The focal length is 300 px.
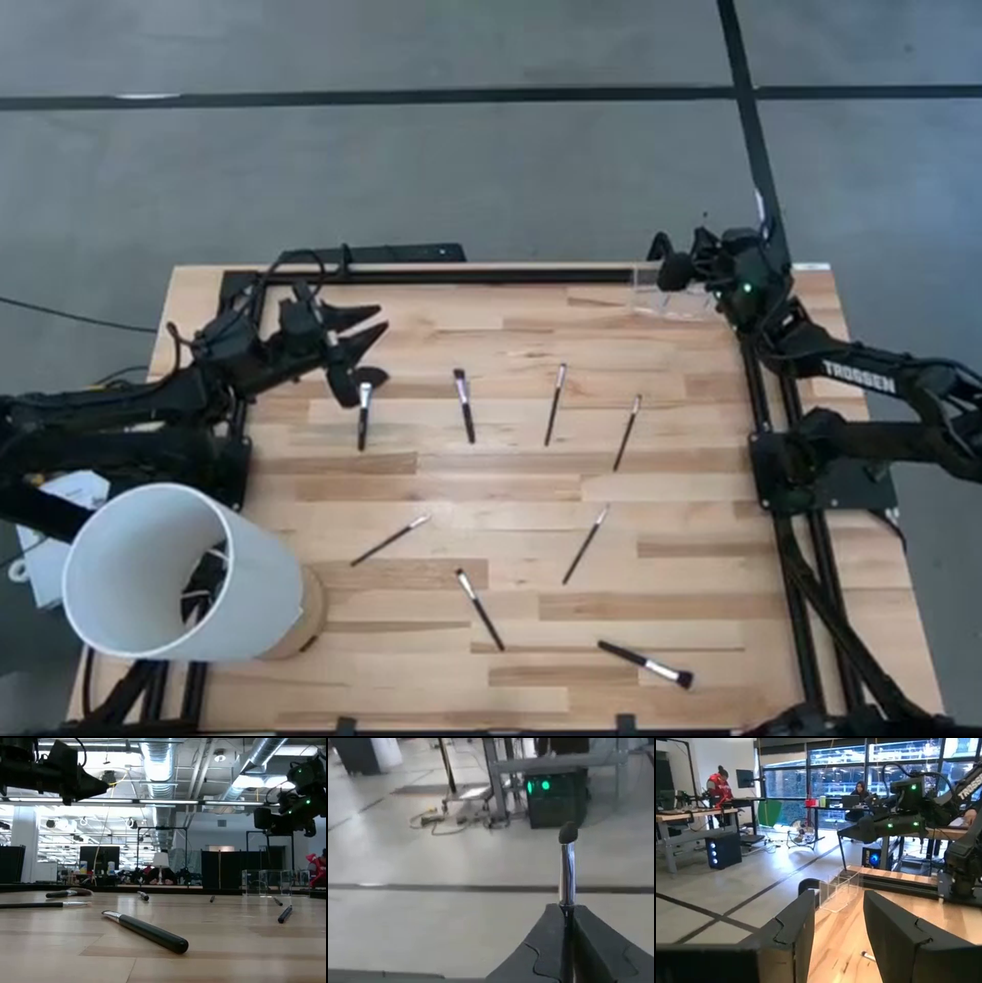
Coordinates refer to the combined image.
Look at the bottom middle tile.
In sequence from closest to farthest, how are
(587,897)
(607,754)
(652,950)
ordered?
(652,950)
(587,897)
(607,754)

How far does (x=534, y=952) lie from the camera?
0.07 meters

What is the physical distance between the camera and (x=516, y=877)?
2048mm

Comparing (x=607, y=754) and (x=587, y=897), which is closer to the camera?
(x=587, y=897)

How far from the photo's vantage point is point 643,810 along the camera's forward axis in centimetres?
253.9

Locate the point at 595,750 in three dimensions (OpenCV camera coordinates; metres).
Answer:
(0.921, -0.975, 2.562)

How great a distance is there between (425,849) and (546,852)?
1.08 meters

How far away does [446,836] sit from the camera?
2.87 metres

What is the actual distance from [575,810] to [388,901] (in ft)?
5.19

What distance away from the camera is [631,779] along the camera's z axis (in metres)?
3.28

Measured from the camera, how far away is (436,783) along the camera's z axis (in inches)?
177.02

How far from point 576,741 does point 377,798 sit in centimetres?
285.6

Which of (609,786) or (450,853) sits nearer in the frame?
(450,853)

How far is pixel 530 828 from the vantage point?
8.774 ft

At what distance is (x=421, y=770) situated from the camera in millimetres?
5170

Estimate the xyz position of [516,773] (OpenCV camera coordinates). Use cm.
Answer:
(25.3, -83.9, 291.9)

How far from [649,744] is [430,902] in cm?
381.8
